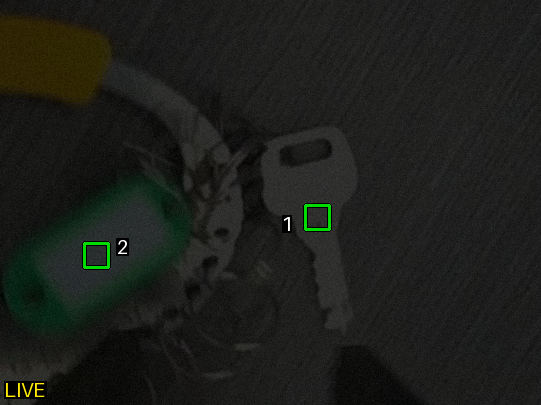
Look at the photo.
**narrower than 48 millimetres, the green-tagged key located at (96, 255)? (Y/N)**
Y

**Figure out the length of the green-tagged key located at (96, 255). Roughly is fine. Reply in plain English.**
That's around 49 millimetres.

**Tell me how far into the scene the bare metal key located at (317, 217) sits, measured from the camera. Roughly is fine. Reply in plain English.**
Around 228 millimetres.

